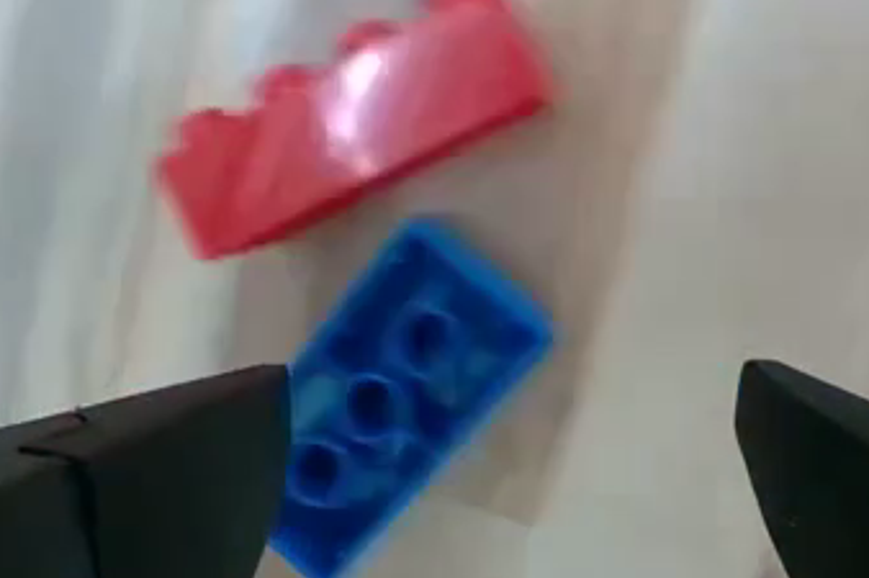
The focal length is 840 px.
The width across the red block at pixel (x=433, y=80) works out to 2.2 cm.
At full length, the red block at pixel (x=433, y=80) measures close to 6.8 cm.
The Euclidean distance from the blue block at pixel (x=433, y=337) to the red block at pixel (x=433, y=80) measures 4.6 cm.
